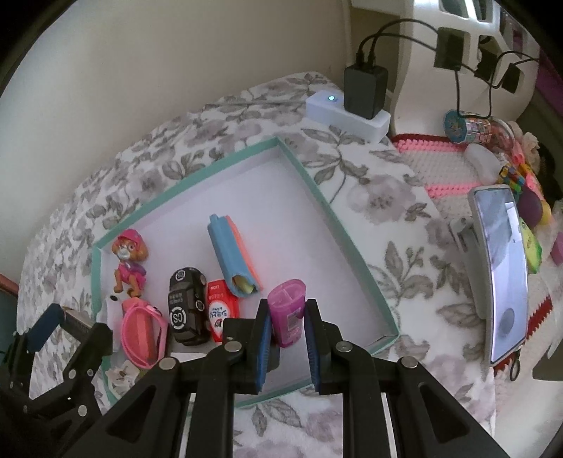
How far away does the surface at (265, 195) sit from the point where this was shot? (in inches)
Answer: ~8.8in
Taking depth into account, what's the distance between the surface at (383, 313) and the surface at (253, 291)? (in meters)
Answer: ~0.109m
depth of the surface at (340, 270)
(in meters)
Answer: ~0.180m
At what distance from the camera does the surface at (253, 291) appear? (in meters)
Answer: ~0.184m
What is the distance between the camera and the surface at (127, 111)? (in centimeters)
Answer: ~31.8cm
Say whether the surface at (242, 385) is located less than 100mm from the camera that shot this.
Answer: yes
